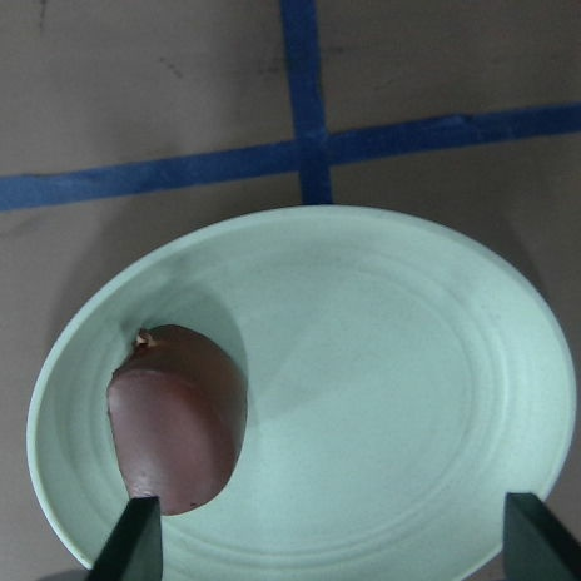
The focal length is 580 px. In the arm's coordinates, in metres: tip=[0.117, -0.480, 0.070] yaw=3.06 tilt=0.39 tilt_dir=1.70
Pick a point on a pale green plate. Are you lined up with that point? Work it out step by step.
Pale green plate: at (407, 363)
Spot straight below the gripper: (301, 374)
Gap right in the image ≈ 0.041 m
Gap up in the image ≈ 0.001 m
Image right, in the arm's axes = (cos(yaw), sin(yaw)) = (cos(3.06), sin(3.06)) = (-0.997, 0.082)
Image up, in the arm's axes = (-sin(yaw), cos(yaw)) = (-0.082, -0.997)
Move = gap right × image right + gap up × image up = 0.041 × (-0.997, 0.082) + 0.001 × (-0.082, -0.997) = (-0.041, 0.002) m
Target = tip + move = (0.117, -0.480) + (-0.041, 0.002) = (0.076, -0.478) m
Distance to move = √((-0.041)² + 0.002²) = 0.041 m
Lined up (within 0.02 m)? 0.041 ≥ 0.02, so no
